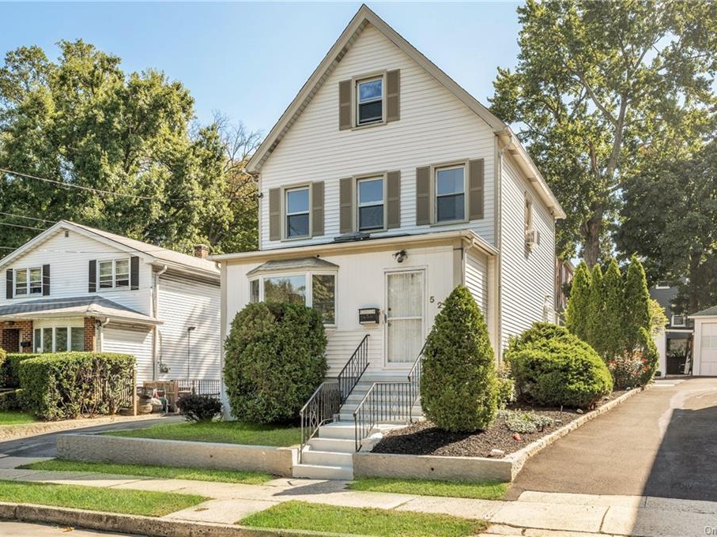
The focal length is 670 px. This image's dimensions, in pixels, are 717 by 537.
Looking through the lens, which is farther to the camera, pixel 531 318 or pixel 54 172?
pixel 54 172

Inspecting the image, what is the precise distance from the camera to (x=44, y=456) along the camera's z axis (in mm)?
13378

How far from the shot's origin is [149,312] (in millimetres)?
25315

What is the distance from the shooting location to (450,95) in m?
16.4

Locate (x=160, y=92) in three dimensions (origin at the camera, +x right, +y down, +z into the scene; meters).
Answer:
(-10.58, -9.38, 35.73)

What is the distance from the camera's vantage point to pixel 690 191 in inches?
1233

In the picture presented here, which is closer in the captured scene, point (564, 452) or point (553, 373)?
point (564, 452)

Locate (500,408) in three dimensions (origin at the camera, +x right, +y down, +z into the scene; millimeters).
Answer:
(2597, 2575, 12271)

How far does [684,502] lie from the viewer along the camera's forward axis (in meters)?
7.59

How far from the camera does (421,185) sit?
54.2 ft

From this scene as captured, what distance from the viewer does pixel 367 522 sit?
295 inches

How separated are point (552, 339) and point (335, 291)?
5023 millimetres

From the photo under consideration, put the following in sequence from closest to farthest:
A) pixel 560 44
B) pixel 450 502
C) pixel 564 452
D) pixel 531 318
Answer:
pixel 450 502
pixel 564 452
pixel 531 318
pixel 560 44

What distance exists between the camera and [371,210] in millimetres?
17155

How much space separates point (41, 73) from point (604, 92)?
32.5 m

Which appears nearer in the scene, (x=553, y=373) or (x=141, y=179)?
(x=553, y=373)

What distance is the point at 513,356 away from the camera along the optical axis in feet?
46.9

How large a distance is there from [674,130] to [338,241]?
24991mm

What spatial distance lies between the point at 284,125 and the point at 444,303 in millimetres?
9045

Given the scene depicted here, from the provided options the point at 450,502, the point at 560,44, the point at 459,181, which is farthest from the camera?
the point at 560,44

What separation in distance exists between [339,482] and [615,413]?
6719mm

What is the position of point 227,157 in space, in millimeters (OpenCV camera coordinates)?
(-8257, -6991, 42160)

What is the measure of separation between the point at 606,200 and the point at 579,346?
20655mm
